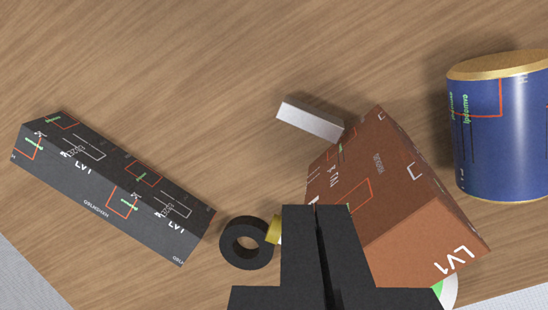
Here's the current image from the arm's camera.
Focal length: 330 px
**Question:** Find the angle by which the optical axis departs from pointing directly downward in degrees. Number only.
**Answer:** 24

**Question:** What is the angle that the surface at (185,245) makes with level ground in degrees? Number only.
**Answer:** 0

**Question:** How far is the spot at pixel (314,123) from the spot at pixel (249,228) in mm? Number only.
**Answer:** 147

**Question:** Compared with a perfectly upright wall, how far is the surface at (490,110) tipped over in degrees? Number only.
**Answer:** 57

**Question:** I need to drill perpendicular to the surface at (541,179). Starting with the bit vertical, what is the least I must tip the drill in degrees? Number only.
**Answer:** 17

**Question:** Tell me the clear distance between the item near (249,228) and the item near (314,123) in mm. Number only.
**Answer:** 130

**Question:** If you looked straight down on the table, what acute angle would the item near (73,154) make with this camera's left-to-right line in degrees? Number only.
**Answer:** 34

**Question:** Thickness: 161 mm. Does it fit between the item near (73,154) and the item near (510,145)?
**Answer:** Yes.

